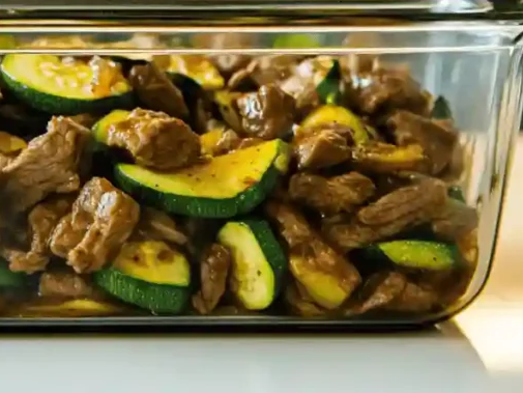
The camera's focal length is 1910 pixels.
> Sanity check: how long is the zucchini slice near column 208, row 181 really (millimetres)? Reply in plain English.
It's about 38 mm long.
> How far into the scene is the zucchini slice near column 208, row 181, counting from the camera (millimetres)? Reply in plain English.
Roughly 456 mm from the viewpoint.
